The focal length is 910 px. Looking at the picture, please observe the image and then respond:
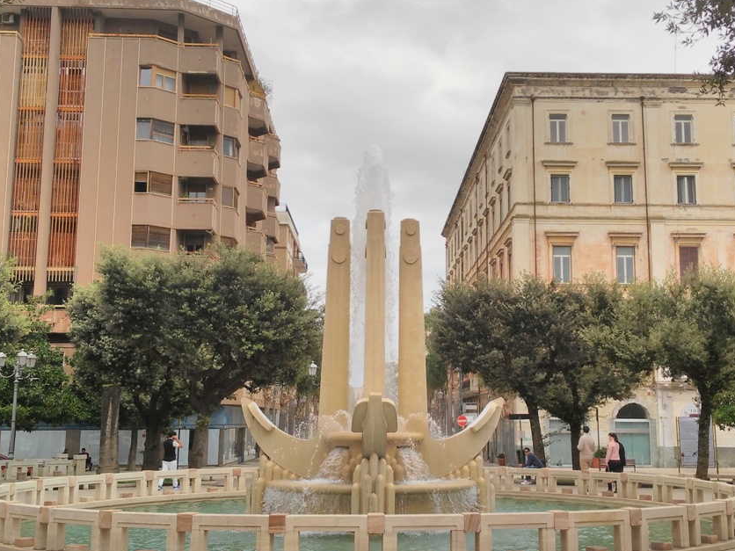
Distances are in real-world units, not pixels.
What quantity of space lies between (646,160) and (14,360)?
3224 cm

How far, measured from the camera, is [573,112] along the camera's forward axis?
4811 cm

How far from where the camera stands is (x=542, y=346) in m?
35.8

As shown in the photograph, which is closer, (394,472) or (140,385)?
(394,472)

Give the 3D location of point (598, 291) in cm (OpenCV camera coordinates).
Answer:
(925, 63, 3630)

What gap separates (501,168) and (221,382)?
78.5ft

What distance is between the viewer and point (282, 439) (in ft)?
56.8

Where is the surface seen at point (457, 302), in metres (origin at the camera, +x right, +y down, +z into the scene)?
(3.76, 1.14, 37.99)

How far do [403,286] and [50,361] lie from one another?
1116 inches

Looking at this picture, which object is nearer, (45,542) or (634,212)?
(45,542)

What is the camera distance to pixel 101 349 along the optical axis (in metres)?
35.7

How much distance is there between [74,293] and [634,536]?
30470 mm

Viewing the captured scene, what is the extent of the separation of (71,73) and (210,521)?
137 ft

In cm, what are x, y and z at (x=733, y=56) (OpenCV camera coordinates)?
(524, -313, 1286)

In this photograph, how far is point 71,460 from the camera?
3511 cm

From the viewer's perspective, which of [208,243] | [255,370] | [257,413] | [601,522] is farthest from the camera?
[208,243]

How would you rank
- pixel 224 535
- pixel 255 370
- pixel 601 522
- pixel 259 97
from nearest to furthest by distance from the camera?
1. pixel 601 522
2. pixel 224 535
3. pixel 255 370
4. pixel 259 97

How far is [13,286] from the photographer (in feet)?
98.6

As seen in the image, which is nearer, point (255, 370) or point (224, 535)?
point (224, 535)

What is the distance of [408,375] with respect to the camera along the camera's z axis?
59.9ft

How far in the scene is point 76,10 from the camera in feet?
162

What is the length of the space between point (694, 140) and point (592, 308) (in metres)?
16.6

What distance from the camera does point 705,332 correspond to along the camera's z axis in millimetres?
30334
